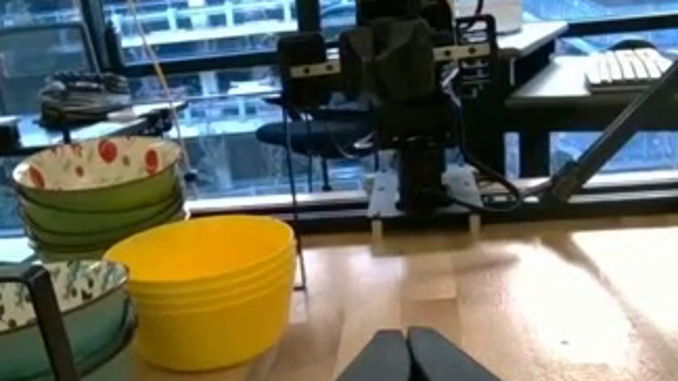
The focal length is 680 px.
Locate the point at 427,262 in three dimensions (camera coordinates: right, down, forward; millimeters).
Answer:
(89, 72, 671)

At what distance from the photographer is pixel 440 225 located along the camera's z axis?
75.9 cm

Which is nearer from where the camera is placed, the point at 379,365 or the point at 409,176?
the point at 379,365

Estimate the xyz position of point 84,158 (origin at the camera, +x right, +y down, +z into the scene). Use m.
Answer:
(-0.193, -0.024, 0.521)

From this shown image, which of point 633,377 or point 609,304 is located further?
point 609,304

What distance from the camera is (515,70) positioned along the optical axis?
1257 mm

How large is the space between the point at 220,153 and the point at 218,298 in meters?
3.049

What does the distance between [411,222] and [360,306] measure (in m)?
0.191

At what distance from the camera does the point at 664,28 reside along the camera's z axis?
3142 mm

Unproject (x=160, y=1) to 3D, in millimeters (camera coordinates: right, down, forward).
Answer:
(-842, -887, 3279)

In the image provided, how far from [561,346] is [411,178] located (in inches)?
12.44

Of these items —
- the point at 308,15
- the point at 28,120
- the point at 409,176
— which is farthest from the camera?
the point at 28,120

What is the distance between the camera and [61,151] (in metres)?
0.512

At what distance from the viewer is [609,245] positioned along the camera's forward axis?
0.669 metres

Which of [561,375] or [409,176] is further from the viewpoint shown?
[409,176]

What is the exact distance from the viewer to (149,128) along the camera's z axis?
2.311 m

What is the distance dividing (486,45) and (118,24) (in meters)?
2.989

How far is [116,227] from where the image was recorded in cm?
47.3

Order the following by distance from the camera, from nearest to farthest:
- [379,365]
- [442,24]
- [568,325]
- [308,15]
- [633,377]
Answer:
[379,365] < [633,377] < [568,325] < [442,24] < [308,15]

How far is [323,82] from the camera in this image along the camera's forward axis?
618mm

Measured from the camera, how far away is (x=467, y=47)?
614 mm

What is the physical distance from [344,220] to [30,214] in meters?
0.377

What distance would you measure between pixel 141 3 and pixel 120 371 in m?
3.215
